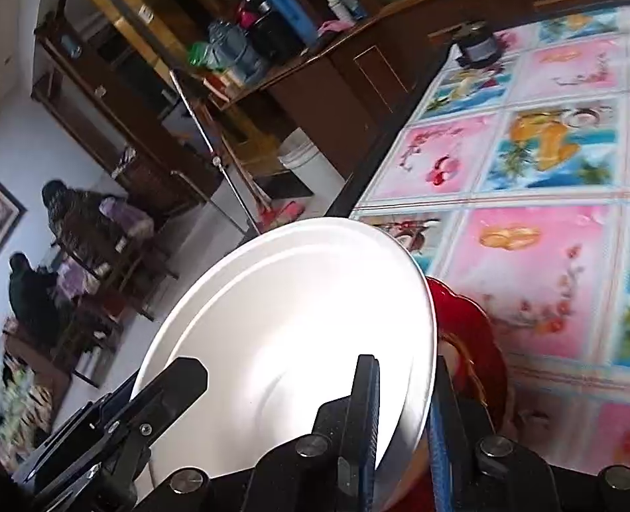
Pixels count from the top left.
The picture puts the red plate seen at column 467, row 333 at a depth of 22 cm.
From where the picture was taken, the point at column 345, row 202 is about 50 cm away.
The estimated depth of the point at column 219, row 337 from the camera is 21 cm.
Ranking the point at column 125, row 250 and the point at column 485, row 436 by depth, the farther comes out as the point at column 125, row 250.
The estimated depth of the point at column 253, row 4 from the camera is 162 cm.
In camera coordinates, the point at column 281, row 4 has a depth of 147 cm.
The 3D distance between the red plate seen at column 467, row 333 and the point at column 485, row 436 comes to 15 cm.
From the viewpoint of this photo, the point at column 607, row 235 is 23 cm away.
